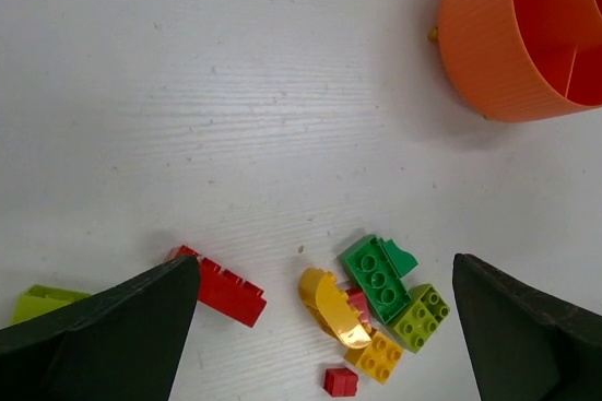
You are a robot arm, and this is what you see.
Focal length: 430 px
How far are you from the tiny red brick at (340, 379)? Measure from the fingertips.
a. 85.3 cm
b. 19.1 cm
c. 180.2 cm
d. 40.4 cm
b
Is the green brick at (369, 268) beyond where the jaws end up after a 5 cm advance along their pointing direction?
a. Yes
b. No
a
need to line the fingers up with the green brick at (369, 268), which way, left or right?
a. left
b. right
b
